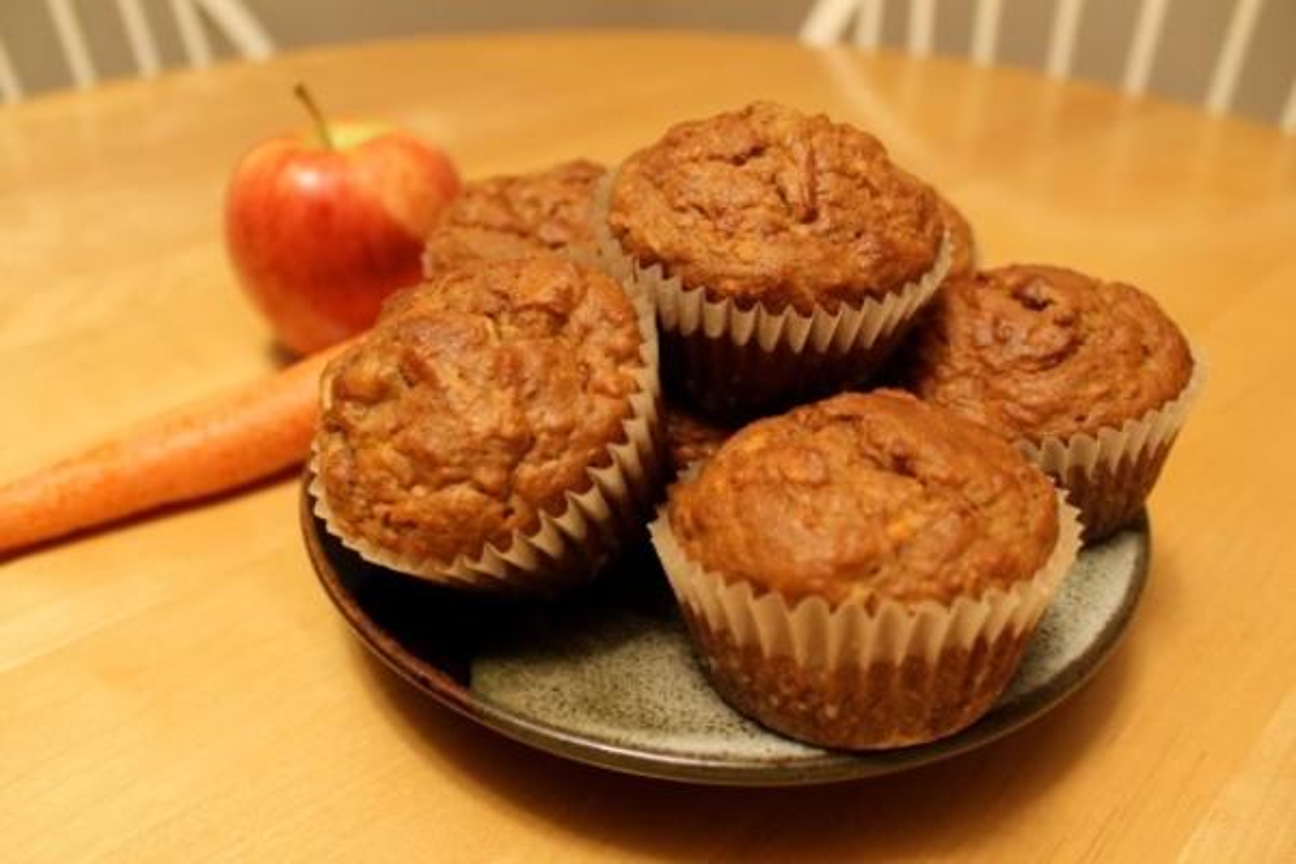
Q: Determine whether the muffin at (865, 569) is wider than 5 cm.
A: Yep
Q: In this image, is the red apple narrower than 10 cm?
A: Yep
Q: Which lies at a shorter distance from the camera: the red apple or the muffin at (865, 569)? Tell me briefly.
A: The closer one is the muffin.
